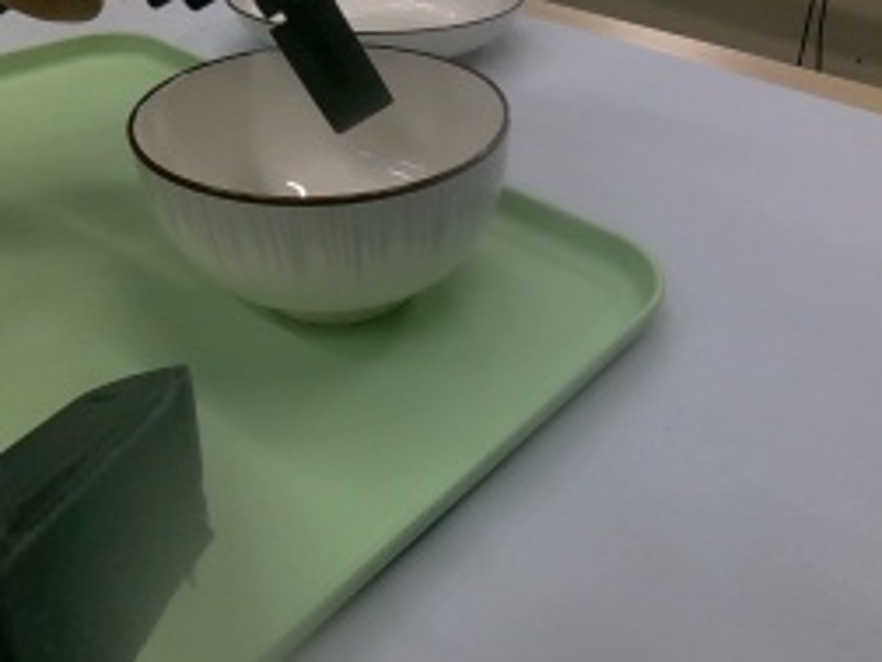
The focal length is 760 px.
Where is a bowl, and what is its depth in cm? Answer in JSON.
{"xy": [323, 218], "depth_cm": 19.9}
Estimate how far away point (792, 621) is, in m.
0.179
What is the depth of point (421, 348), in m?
0.246
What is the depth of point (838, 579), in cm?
18.9
